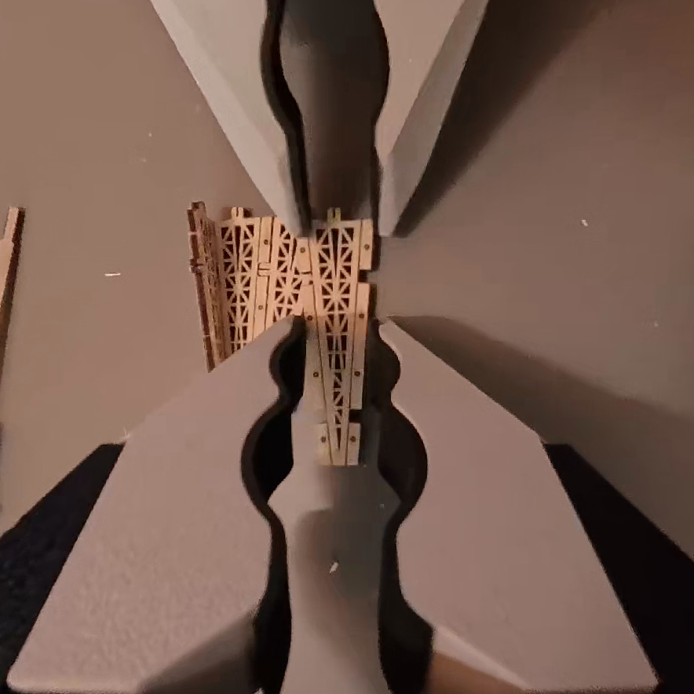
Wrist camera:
Measured from the camera, the grey table @ (646, 210) is 14.2 cm away.
Measured from the camera, the spot at (282, 443) is 10.6 cm away.
Measured from the camera, the tapered wooden lattice panel @ (336, 291) is 15.6 cm away.
